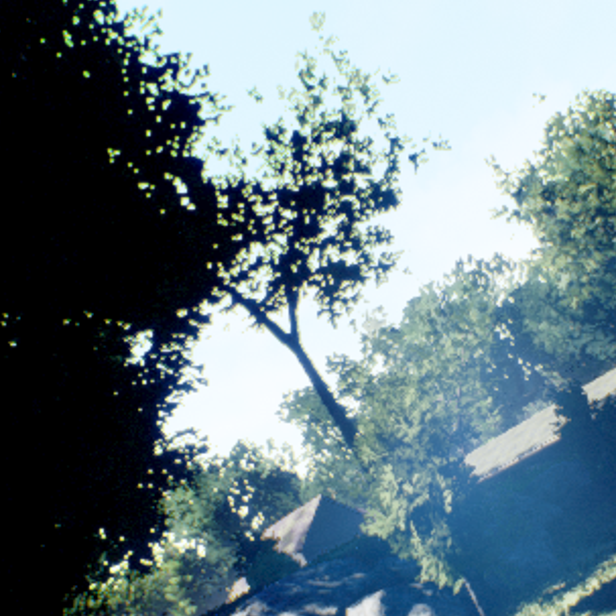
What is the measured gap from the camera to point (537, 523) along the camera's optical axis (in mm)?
17634

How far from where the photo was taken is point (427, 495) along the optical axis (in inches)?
383

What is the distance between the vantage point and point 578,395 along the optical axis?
25.5 m

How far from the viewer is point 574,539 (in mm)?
17894

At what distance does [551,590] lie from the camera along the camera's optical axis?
1308 centimetres

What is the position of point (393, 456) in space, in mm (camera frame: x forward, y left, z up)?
(11095, -1518, -2640)

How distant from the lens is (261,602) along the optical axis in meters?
14.1

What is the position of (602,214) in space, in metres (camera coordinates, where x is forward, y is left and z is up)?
(48.49, -22.96, 7.19)

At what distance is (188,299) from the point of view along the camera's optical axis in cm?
3168

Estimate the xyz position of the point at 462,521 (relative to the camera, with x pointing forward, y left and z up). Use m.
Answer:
(10.38, -2.61, -3.65)

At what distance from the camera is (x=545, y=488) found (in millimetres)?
23348

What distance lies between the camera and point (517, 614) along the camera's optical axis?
12594 millimetres
